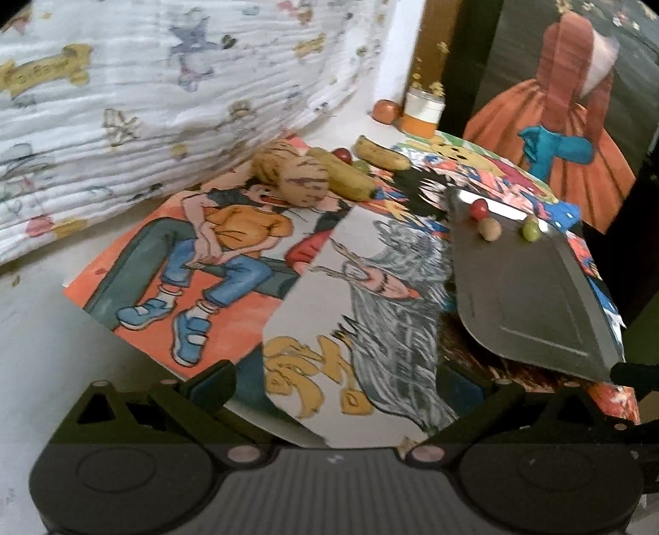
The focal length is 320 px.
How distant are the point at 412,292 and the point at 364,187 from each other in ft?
0.447

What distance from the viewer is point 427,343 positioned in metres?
0.195

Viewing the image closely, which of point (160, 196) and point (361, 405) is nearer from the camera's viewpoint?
point (361, 405)

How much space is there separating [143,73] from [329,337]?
0.743 feet

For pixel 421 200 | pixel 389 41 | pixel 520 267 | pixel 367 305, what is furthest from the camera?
pixel 389 41

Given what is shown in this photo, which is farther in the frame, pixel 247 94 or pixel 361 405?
pixel 247 94

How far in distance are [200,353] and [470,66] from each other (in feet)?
3.213

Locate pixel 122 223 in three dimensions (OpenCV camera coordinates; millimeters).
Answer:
(-179, -41, 226)

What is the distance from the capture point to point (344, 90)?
0.464 meters

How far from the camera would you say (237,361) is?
16.7 cm

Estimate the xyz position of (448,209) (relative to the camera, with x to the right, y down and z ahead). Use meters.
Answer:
(0.141, -0.070, 0.352)

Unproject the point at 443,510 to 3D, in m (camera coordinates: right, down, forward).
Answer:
(0.019, 0.041, 0.039)

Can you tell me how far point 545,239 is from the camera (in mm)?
373

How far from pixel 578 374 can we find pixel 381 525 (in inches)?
9.59

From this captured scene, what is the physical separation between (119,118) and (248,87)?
14.2cm

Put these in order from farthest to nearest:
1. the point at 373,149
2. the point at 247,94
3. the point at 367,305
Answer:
the point at 373,149 → the point at 247,94 → the point at 367,305

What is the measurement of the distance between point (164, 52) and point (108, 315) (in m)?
0.192

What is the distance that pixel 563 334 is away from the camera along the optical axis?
23.4 centimetres

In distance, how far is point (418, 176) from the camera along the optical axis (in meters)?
0.448

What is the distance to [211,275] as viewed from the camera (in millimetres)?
217

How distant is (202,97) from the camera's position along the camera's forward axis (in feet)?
0.734

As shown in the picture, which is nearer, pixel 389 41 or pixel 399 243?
pixel 399 243

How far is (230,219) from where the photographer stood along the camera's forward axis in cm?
27.1
